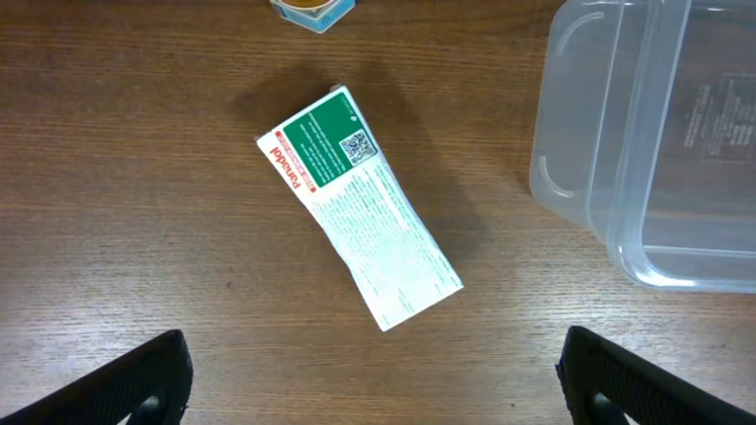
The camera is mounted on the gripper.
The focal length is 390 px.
The planar move that aligns the end effector with the green label is 2.4 centimetres left and 2.4 centimetres up.
